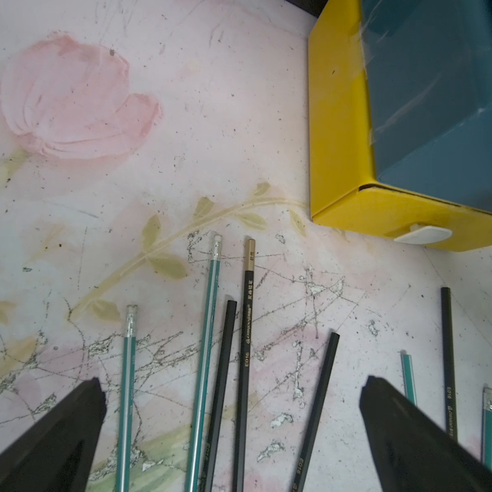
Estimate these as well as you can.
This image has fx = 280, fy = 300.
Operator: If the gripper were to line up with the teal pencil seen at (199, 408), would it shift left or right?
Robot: left
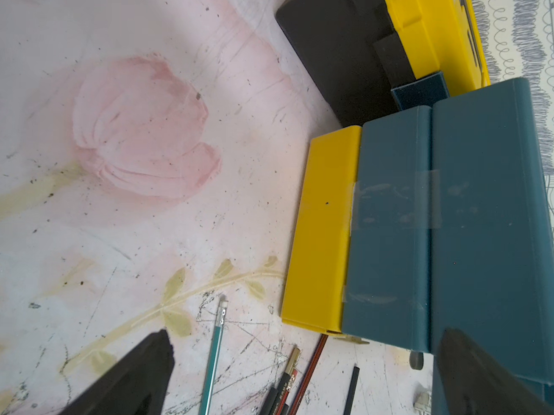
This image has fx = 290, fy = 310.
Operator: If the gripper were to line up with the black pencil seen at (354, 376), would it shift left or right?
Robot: right
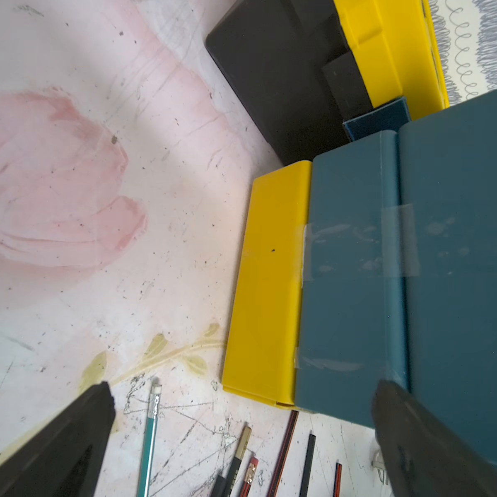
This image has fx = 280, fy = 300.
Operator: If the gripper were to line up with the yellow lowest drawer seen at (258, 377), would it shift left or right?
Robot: right
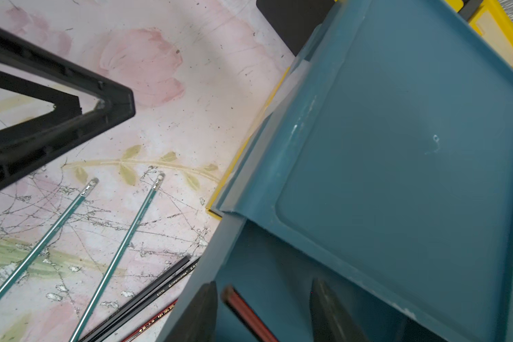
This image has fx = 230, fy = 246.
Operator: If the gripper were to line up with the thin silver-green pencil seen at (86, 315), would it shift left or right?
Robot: left
